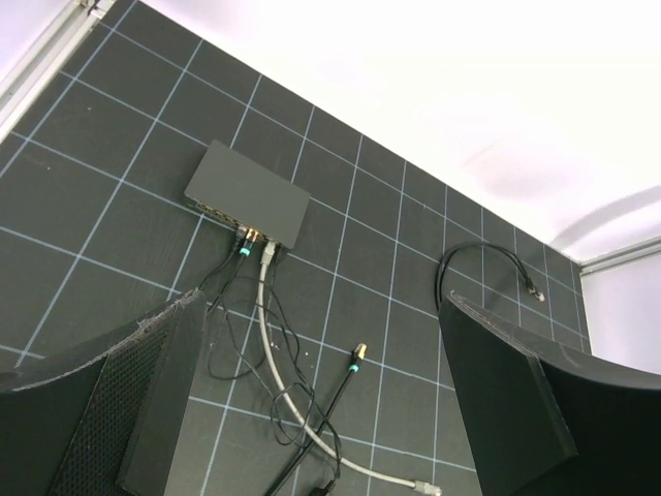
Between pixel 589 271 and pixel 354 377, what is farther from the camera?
pixel 589 271

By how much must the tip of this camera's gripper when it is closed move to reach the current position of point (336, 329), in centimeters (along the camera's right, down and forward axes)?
(1.0, 9.3, 42.4)

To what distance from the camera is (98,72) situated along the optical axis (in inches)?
20.71

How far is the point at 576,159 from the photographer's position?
2.442ft

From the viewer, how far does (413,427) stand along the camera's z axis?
1.906ft

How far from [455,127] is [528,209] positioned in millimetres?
288

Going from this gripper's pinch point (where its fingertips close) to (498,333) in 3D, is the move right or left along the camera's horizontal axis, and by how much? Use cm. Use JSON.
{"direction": "right", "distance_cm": 4.5}

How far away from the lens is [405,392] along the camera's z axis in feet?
1.954

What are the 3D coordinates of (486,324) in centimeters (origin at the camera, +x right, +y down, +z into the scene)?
(4.2, 2.0, 10.8)

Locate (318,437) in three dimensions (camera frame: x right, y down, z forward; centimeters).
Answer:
(-1.6, 22.7, 48.9)

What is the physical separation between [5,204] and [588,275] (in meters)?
1.155

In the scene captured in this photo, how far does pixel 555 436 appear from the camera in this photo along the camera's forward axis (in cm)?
7.6

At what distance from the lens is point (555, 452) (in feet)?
0.249

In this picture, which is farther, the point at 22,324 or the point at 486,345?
the point at 22,324

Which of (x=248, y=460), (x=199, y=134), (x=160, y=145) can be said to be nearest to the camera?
(x=248, y=460)

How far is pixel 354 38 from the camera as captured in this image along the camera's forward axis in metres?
0.616

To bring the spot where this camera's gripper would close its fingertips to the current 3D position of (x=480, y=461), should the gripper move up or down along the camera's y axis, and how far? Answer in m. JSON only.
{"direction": "down", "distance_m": 0.041}

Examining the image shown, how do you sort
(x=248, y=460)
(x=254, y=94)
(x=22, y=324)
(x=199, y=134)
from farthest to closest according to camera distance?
1. (x=254, y=94)
2. (x=199, y=134)
3. (x=248, y=460)
4. (x=22, y=324)

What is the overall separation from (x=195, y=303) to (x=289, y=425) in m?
0.400

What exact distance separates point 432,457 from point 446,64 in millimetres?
589

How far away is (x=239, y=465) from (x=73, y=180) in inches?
14.70

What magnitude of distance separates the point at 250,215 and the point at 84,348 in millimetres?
455

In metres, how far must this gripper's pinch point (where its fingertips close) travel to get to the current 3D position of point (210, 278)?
0.385

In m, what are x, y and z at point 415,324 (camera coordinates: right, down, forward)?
(0.136, 0.120, 0.654)

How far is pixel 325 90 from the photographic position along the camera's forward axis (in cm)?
70.2

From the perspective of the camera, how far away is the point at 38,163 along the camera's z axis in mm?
449

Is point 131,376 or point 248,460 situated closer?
point 131,376
